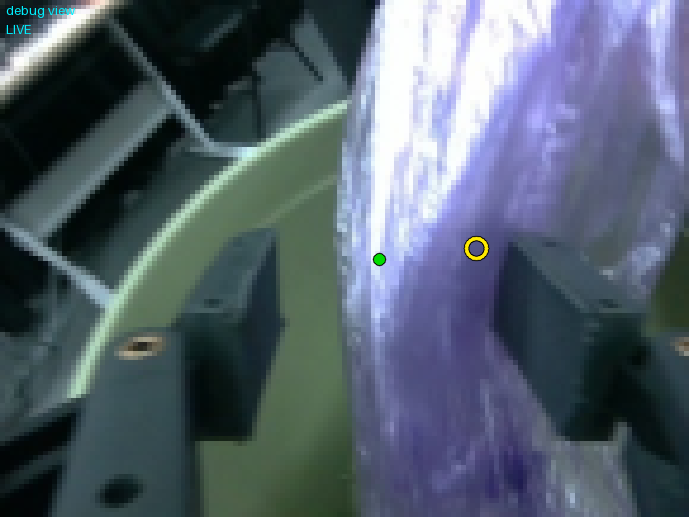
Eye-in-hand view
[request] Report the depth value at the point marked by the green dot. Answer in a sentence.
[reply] The depth is 10.1 centimeters.
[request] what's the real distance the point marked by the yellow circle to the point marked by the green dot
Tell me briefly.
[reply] approx 2.0 centimeters
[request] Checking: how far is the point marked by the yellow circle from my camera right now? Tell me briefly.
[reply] Close to 9.8 centimeters.
